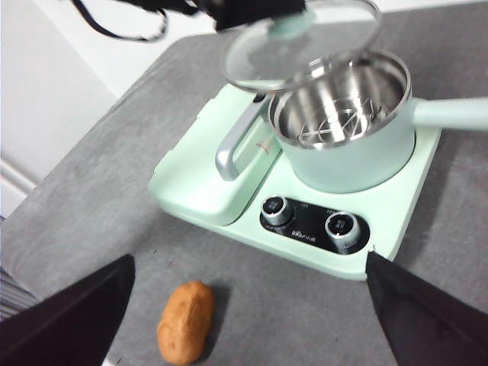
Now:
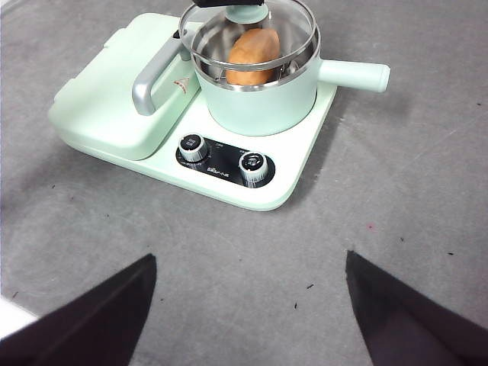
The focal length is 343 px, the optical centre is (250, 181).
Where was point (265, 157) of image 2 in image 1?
[356, 218]
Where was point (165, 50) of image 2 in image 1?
[247, 115]
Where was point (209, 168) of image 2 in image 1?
[294, 232]
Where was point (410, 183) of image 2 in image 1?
out of view
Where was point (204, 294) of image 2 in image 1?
out of view
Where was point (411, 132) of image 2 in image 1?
out of view
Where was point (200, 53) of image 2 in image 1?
[278, 116]
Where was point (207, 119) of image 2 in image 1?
[291, 178]
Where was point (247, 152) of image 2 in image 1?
[334, 212]
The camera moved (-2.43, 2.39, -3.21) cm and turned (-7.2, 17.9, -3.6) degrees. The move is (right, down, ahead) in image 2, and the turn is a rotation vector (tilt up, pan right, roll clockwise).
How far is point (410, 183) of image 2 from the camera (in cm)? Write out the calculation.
Same point in image 1: out of view, so can't triangulate
Depth ≈ 44.5 cm
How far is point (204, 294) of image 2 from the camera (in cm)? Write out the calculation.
Same point in image 1: out of view, so can't triangulate
Depth ≈ 40.1 cm
